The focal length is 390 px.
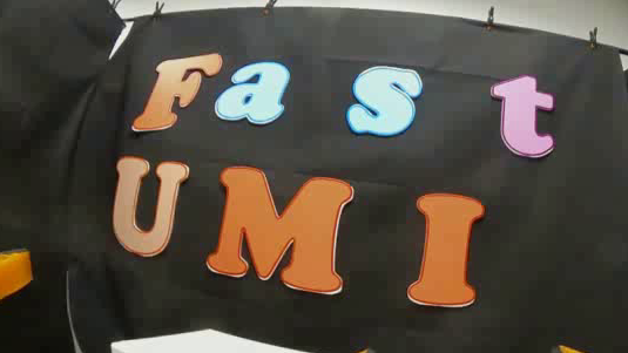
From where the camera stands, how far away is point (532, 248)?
796 mm

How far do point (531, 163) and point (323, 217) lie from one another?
58.0 centimetres

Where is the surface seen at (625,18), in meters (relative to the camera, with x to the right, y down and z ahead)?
(1.951, -1.308, 1.695)

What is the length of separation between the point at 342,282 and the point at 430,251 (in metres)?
0.232

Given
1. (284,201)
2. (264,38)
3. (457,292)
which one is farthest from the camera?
(264,38)

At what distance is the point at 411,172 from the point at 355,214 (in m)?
0.191

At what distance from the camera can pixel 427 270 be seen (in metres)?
0.845

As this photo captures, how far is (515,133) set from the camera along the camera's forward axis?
932 mm

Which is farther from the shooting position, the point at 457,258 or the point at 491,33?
the point at 491,33

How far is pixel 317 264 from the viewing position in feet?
3.012

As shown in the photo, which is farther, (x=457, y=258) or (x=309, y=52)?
(x=309, y=52)

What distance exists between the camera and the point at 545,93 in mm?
977

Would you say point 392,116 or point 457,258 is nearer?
point 457,258

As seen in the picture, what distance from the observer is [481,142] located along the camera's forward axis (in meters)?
0.949

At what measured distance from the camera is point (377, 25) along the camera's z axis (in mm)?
1209

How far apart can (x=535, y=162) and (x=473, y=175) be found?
0.607 ft

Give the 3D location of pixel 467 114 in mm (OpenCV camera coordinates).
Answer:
(423, -203, 984)

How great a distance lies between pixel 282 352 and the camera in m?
0.668

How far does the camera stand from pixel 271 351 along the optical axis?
2.169ft

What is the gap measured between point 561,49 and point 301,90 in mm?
918

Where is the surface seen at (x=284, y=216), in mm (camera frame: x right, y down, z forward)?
(-80, 114, 982)

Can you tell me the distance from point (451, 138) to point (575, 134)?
0.384 metres

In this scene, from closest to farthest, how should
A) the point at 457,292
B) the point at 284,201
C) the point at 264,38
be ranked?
the point at 457,292 < the point at 284,201 < the point at 264,38
